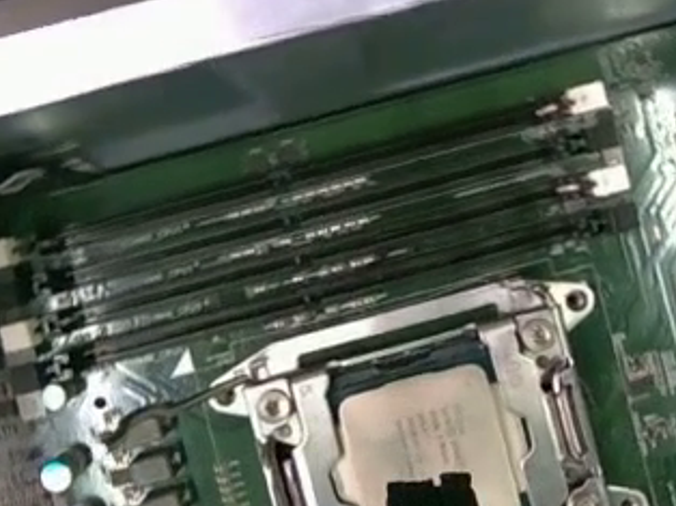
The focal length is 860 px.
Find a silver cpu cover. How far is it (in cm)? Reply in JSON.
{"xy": [453, 382], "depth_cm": 21.3}
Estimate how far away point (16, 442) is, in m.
0.219
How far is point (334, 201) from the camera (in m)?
0.220
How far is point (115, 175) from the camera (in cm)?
21.6
